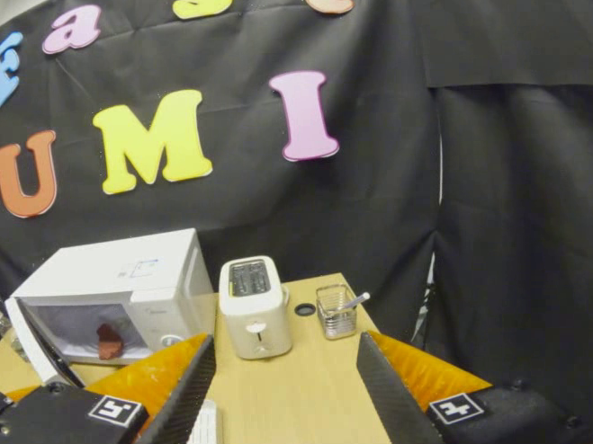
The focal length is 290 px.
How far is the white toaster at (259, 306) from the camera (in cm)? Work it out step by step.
True size ≈ 12.8 cm
Endpoints: (219, 311), (286, 304)
Size in the image = √((286 - 219)² + (311 - 304)²) = 67 px
Depth = focal length · true size / size in the image = 290 · 12.8 / 67 = 55.4 cm
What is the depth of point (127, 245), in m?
0.627
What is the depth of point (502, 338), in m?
0.685
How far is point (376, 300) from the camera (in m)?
1.060
